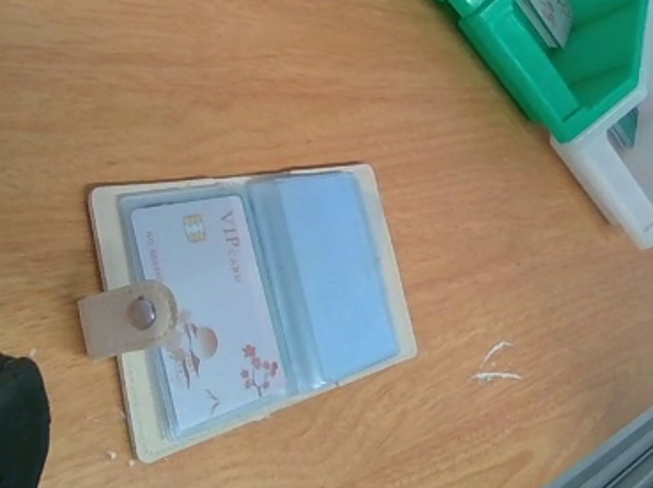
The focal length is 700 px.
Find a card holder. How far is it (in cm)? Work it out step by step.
Pixel: (276, 264)
Edge pixels: (234, 177), (276, 408)
Span in pixels = √((276 - 234)² + (408 - 177)²) = 235 px
Physical span ≈ 10.2 cm
Distance = focal length × physical span / span in pixels = 700 × 10.2 / 235 = 30.4 cm
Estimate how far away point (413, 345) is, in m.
0.36
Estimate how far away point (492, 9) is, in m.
0.45
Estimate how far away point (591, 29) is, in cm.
56.9
